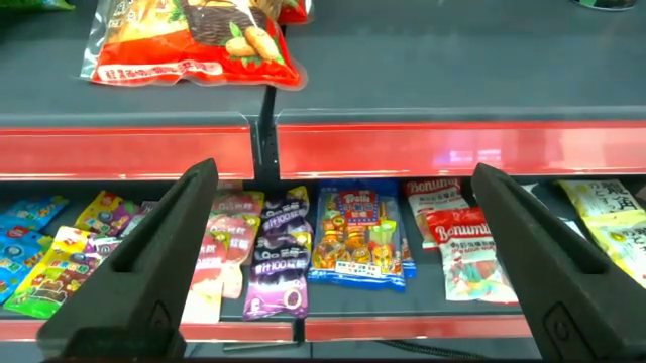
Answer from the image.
Looking at this photo, is the spot at pixel (510, 305) or the spot at pixel (85, 81) farther from where the picture was taken? the spot at pixel (510, 305)
Which of the spot at pixel (359, 219) and the spot at pixel (156, 316) is the camera farther from? the spot at pixel (359, 219)
Distance from the spot at pixel (156, 316) to the spot at pixel (85, 81)? 23.4 cm
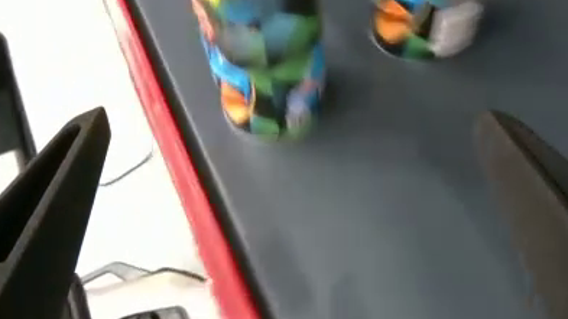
Looking at this photo, is the spot at pixel (528, 67) or the spot at pixel (317, 58) farther from where the picture was taken? the spot at pixel (528, 67)
Which of the spot at pixel (366, 289) and the spot at pixel (25, 189) is the camera farther from? the spot at pixel (366, 289)
Distance from the spot at pixel (445, 257) to the spot at pixel (25, 189)? 21.5 cm
